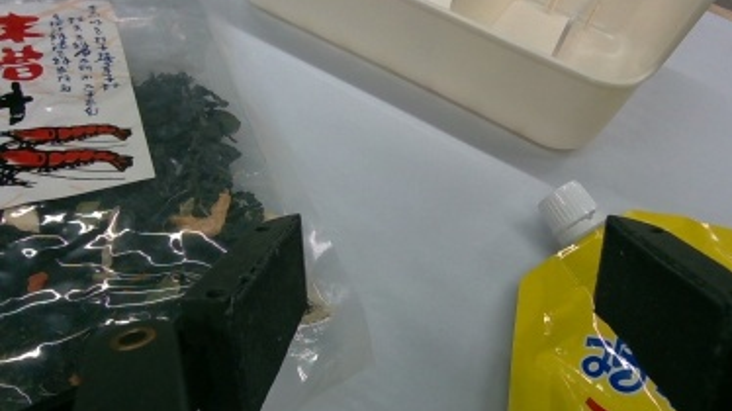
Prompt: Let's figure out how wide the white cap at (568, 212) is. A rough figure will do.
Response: around 19mm

